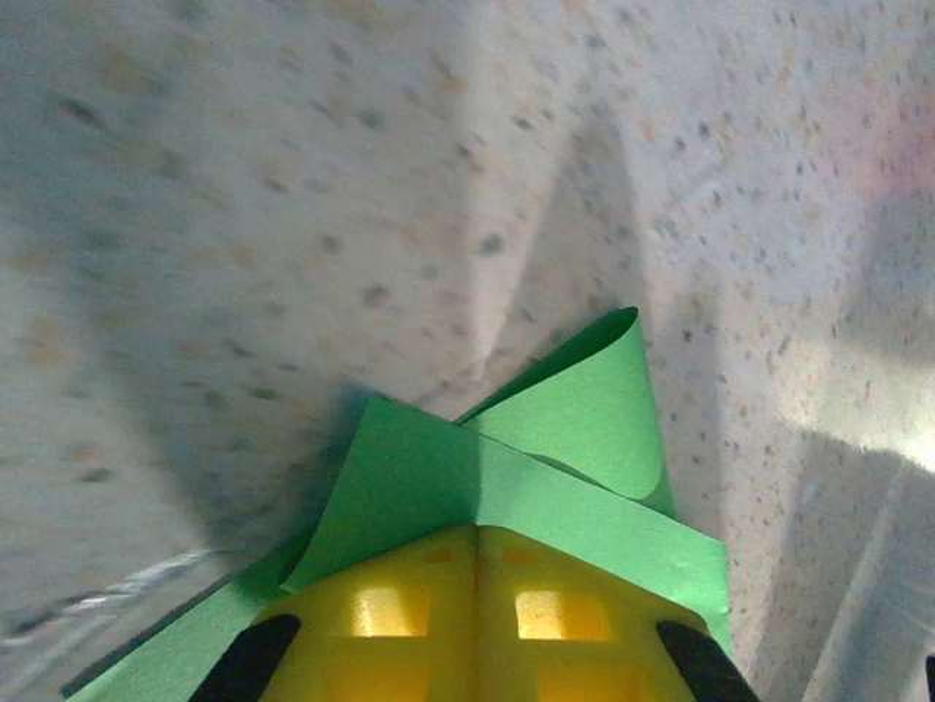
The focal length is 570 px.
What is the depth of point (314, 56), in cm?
6.0
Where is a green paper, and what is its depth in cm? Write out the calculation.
Location: (589, 423)
Opposite edges: (565, 469), (635, 309)
Size in the image = sqrt((635 - 565)^2 + (469 - 309)^2) = 175 px
Actual size ≈ 3.1 cm
Depth = focal length * actual size / size in the image = 570 * 3.1 / 175 = 10.1 cm
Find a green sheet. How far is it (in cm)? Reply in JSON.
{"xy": [420, 474], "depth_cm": 8.2}
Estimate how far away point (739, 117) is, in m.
0.105
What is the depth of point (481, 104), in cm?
7.3
